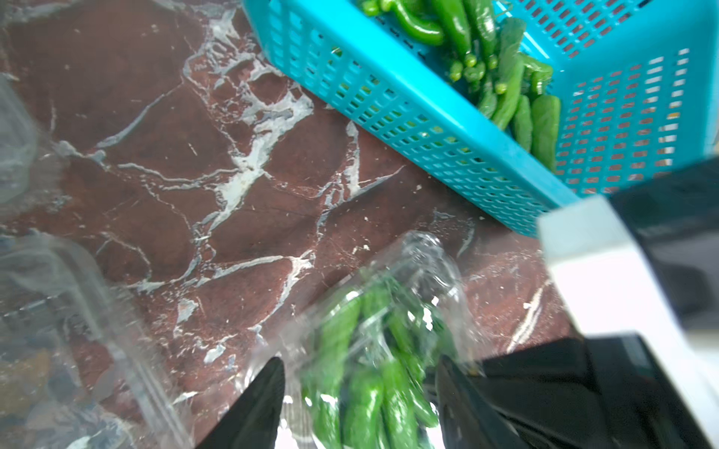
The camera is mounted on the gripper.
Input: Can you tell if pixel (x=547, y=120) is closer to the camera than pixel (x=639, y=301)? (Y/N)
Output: N
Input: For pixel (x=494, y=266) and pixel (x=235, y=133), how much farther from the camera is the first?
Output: 7.5 cm
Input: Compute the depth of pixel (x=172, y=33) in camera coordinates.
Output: 16.1 cm
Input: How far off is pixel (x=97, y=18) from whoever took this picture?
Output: 14.8 cm
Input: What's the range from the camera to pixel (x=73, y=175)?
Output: 14.1 cm
